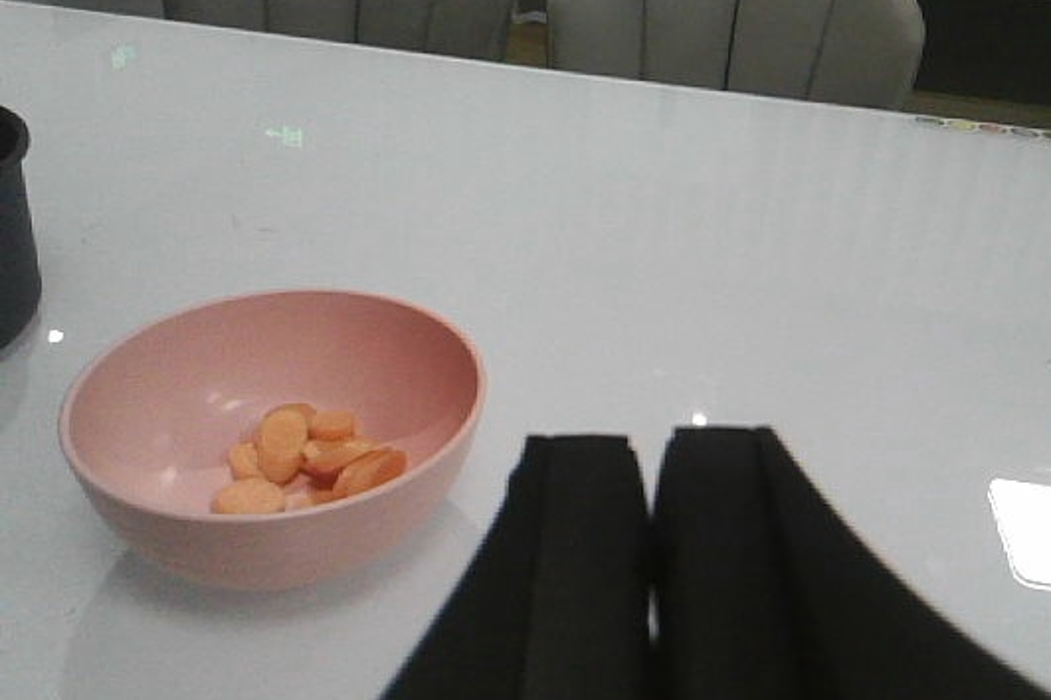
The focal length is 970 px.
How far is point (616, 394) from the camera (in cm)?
45.0
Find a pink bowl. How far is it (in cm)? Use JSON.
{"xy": [155, 414], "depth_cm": 34.8}
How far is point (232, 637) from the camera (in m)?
0.310
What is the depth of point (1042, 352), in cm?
52.6
